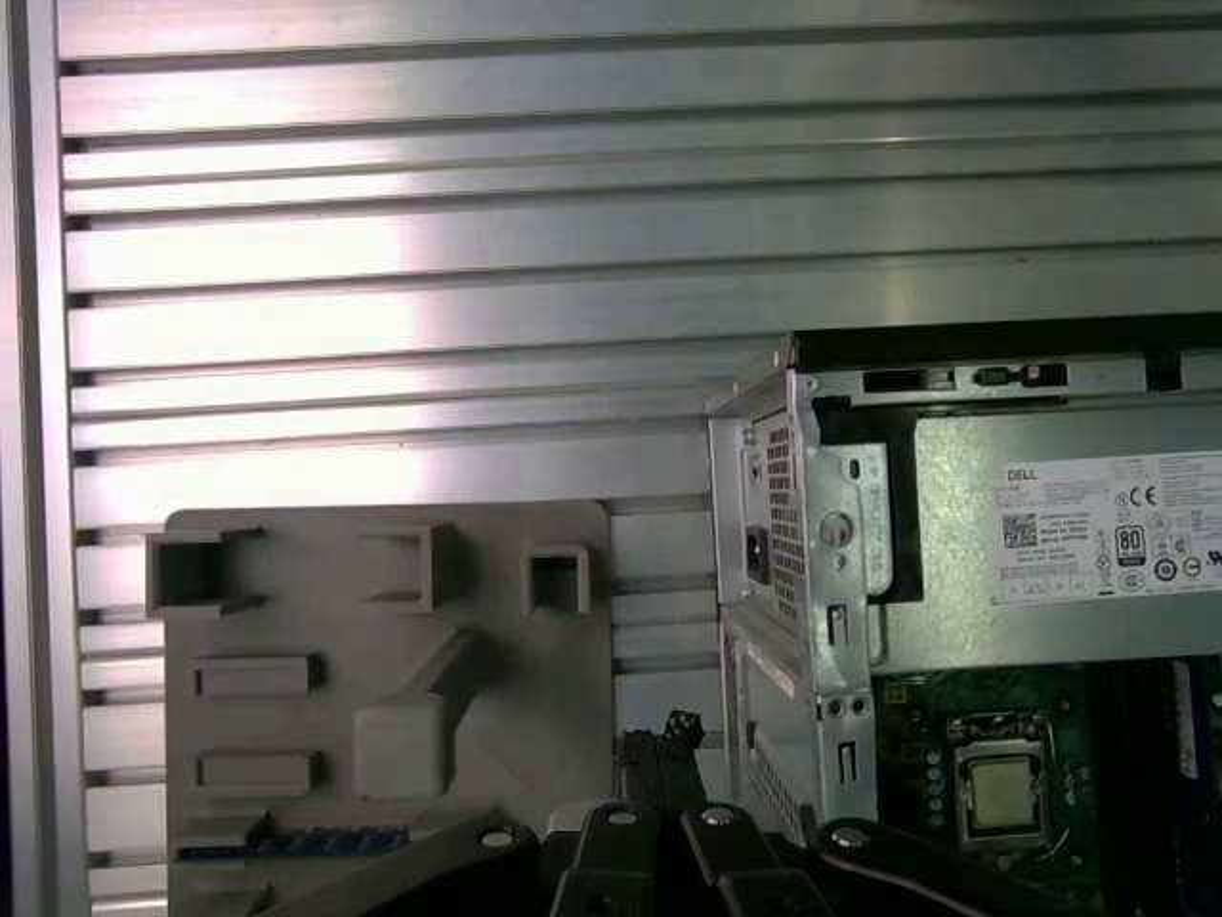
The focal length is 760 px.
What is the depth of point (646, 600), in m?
0.380
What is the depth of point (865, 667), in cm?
21.0
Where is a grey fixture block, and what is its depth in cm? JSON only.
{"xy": [231, 677], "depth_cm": 35.9}
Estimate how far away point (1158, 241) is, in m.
0.394
